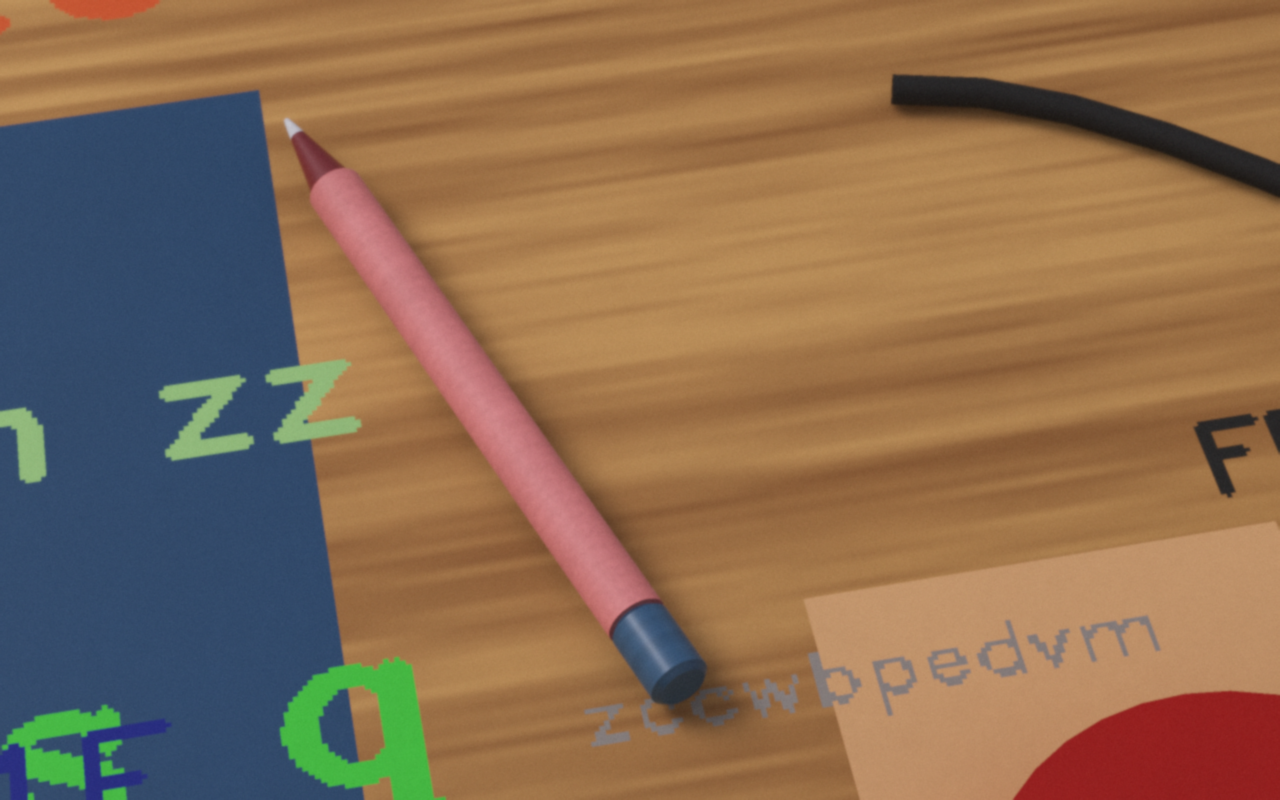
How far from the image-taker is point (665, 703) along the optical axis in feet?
1.241

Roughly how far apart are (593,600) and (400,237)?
0.244 ft

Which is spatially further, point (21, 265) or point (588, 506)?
point (21, 265)

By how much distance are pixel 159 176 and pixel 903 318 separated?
0.399 ft

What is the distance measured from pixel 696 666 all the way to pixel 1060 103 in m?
0.126

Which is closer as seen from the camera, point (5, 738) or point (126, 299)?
point (5, 738)

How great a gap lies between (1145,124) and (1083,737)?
0.128 meters

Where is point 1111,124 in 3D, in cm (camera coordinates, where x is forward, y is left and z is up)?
(44.6, -7.5, 4.4)

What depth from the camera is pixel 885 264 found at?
1.419ft

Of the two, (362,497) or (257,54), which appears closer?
(362,497)

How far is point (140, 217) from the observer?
441mm

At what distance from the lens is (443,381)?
410mm

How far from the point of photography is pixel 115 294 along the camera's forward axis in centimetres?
43.1

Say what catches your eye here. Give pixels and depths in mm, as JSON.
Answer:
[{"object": "pen", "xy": [503, 430], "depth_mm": 401}]

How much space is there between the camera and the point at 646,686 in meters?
0.377

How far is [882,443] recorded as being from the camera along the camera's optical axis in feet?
1.345

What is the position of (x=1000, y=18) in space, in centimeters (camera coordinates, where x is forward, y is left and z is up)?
(46.8, -6.1, 6.4)

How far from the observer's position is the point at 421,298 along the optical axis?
1.370 ft
